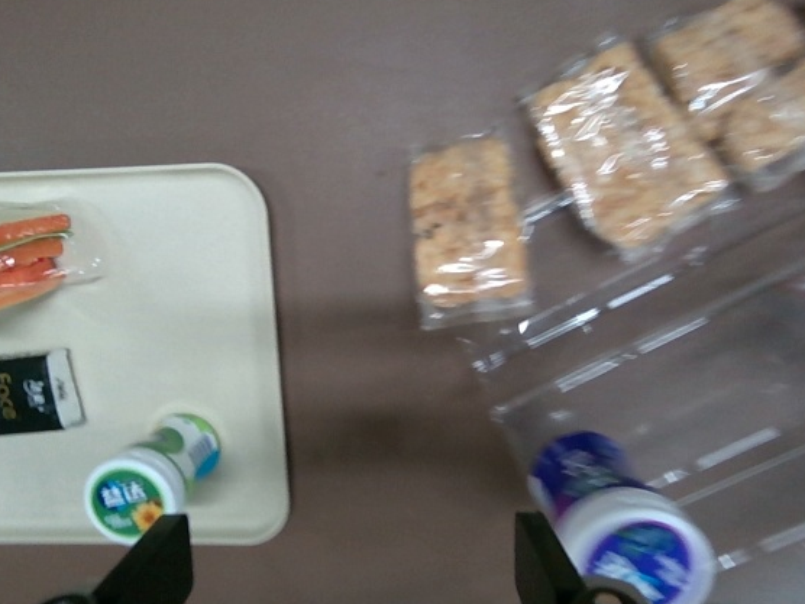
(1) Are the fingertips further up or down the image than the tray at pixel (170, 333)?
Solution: down
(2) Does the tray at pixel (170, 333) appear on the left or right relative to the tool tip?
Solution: left
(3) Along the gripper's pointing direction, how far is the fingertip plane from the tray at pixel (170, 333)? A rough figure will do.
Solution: 23 centimeters
